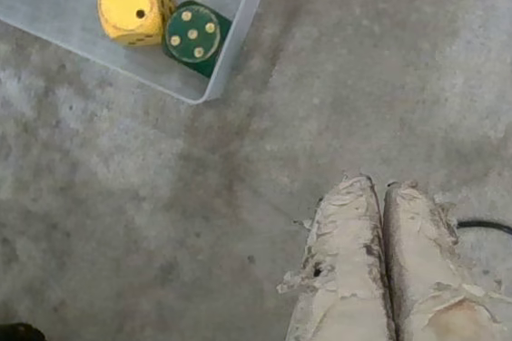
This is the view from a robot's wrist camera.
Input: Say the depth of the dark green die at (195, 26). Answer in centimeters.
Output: Depth: 47.9 cm.
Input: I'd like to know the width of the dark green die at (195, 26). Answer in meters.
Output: It's about 0.050 m across.
